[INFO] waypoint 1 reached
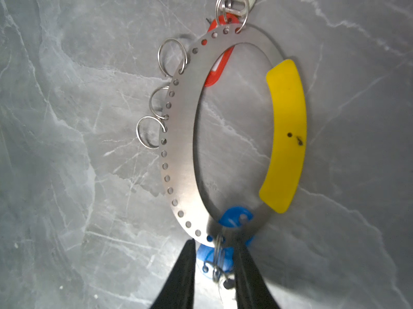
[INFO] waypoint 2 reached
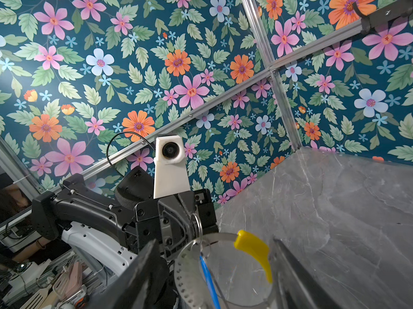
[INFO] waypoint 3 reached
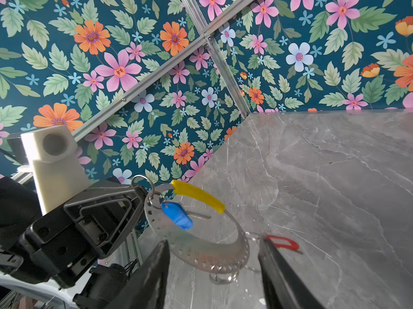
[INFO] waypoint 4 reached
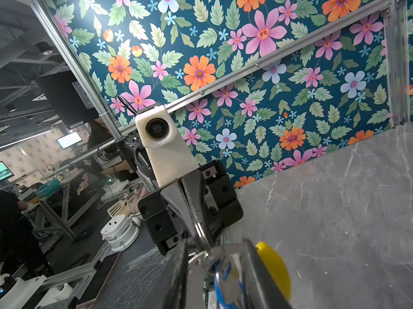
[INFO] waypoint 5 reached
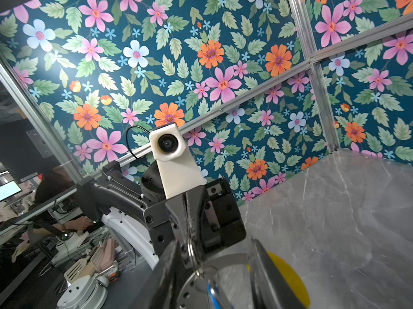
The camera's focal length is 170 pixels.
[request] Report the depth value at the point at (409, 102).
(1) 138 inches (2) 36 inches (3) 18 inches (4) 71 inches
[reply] 3
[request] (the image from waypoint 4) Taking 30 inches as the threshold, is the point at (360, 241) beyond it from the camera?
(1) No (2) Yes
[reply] 1
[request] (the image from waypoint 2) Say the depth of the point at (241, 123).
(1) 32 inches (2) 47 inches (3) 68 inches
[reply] 1
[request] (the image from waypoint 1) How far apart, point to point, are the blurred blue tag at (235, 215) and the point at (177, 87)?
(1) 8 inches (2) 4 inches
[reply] 2
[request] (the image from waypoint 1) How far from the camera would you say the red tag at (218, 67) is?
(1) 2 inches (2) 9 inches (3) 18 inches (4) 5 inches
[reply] 4
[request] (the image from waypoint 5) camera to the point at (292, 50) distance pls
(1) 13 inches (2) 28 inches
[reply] 2
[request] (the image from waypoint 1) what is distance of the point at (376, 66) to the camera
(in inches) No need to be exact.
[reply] 4 inches
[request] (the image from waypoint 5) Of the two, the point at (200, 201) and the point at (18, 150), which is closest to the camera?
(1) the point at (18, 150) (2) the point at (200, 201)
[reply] 2
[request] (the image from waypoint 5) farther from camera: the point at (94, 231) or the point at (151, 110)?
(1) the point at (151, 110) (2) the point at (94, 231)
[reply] 2
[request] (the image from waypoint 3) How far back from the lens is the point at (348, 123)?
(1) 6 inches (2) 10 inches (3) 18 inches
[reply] 3
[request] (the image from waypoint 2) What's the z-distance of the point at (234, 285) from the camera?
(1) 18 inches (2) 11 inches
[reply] 1
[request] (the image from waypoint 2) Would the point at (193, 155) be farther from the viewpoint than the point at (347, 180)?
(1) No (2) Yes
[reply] 2
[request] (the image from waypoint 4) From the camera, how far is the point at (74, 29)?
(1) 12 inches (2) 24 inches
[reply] 2
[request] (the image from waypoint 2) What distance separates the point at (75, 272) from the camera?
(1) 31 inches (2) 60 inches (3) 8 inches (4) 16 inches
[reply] 1
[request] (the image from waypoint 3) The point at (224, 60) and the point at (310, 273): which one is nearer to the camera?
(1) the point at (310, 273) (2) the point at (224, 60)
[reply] 1
